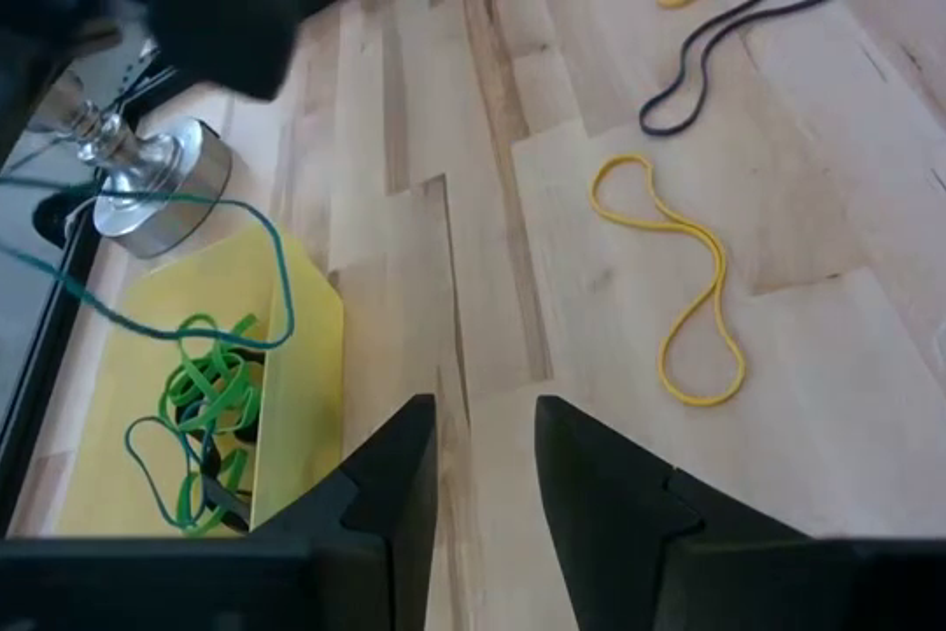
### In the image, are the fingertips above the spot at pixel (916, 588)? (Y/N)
Y

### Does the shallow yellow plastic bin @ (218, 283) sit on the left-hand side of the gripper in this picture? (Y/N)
Y

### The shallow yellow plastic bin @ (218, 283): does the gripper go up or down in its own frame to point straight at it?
down

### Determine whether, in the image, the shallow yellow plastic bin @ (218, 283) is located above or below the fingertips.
above

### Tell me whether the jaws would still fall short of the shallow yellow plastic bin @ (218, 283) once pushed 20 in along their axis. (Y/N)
N

